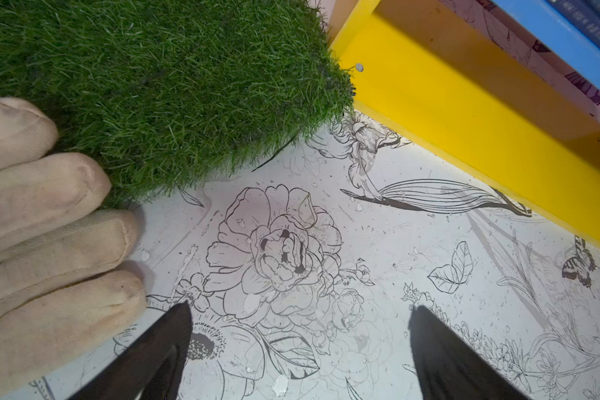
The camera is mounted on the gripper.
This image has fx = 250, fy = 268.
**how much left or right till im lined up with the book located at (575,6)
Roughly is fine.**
15 centimeters right

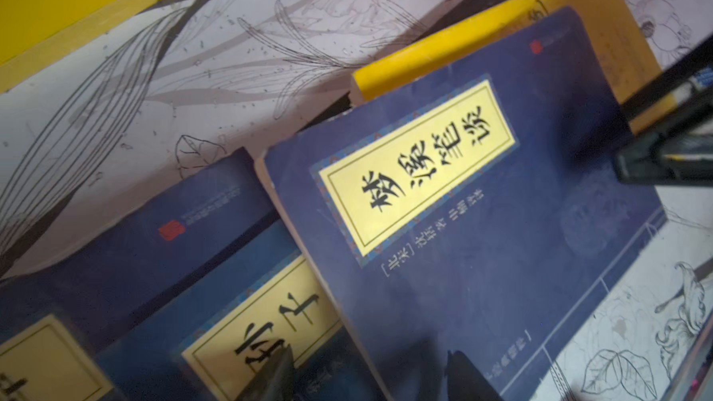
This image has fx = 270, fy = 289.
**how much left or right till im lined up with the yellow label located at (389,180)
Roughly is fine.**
1 centimeter right

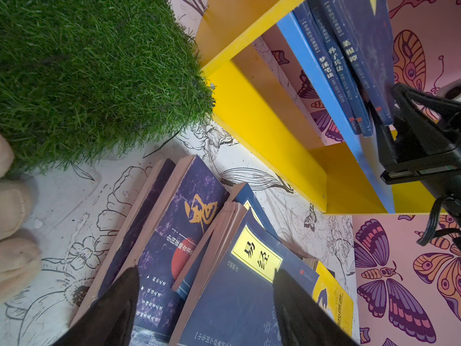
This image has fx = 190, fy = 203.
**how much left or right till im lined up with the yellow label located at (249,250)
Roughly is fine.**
5 centimeters right

